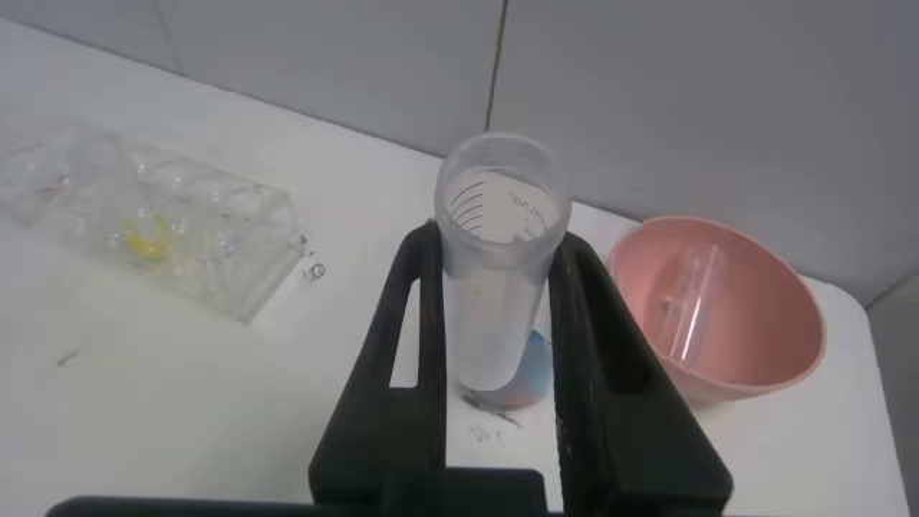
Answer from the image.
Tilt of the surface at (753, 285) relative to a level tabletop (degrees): 68
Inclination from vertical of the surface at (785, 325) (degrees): 19
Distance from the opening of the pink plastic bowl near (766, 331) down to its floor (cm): 6.9
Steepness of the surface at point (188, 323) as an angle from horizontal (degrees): 0
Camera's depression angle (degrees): 50
